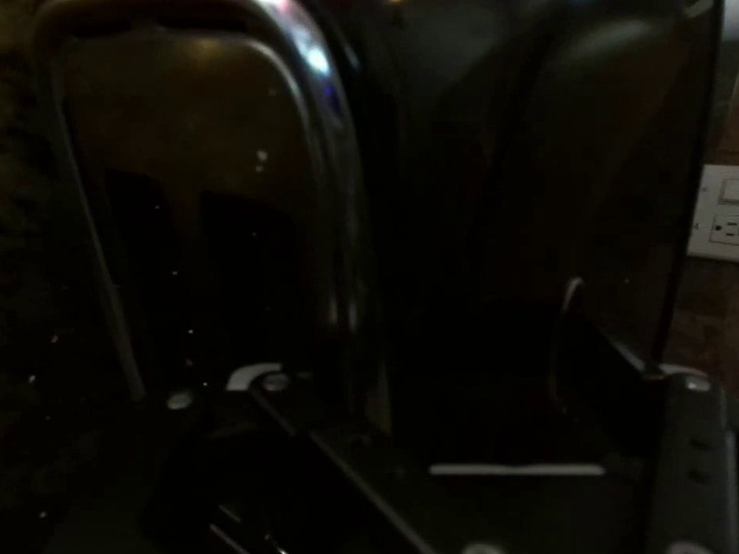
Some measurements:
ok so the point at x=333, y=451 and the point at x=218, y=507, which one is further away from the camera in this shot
the point at x=218, y=507
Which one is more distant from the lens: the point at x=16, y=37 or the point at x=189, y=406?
the point at x=16, y=37
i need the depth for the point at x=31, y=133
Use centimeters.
roughly 19.4 cm
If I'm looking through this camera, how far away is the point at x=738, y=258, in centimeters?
roughly 63.0 cm
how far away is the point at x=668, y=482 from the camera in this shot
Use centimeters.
roughly 8.6 cm
